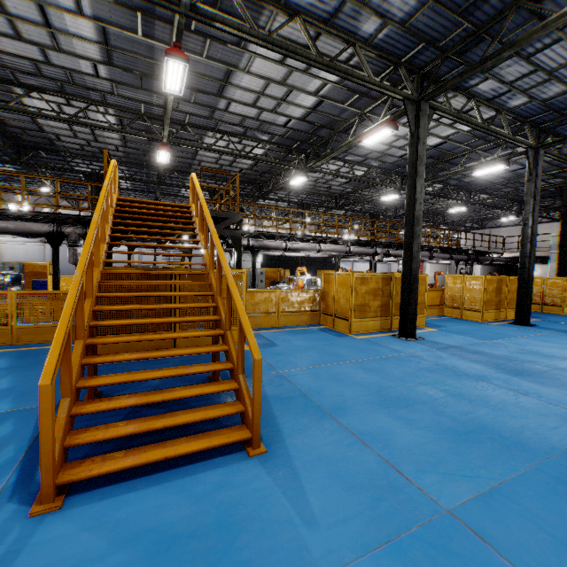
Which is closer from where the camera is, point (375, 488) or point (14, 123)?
point (375, 488)

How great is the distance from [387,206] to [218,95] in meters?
23.4

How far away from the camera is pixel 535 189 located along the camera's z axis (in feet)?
41.9

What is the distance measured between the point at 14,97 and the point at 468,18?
1692cm

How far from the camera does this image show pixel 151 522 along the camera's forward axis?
258cm

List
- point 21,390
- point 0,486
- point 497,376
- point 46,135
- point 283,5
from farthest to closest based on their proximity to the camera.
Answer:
point 46,135
point 283,5
point 497,376
point 21,390
point 0,486

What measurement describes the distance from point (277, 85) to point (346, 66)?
2640mm

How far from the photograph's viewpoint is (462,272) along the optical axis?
21625mm

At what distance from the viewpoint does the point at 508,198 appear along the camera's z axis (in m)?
25.3

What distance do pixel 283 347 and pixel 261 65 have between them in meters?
9.41

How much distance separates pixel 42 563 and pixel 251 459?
1.94m

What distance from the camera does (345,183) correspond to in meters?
22.4

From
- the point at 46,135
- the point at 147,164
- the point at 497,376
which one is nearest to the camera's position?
the point at 497,376

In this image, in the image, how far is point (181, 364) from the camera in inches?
263

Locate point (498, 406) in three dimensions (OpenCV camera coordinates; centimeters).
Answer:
(382, 218, 505)

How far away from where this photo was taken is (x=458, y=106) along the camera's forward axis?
1169 cm

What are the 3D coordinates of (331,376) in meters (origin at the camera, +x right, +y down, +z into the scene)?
(1.06, 2.04, 6.24)

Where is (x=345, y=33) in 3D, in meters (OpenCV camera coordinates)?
(1.81, -7.23, 8.20)

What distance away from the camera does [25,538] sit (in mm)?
2396

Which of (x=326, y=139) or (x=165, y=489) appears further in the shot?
(x=326, y=139)

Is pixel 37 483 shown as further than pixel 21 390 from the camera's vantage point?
No

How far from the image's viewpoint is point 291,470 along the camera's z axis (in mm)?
3285

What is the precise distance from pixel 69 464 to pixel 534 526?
183 inches
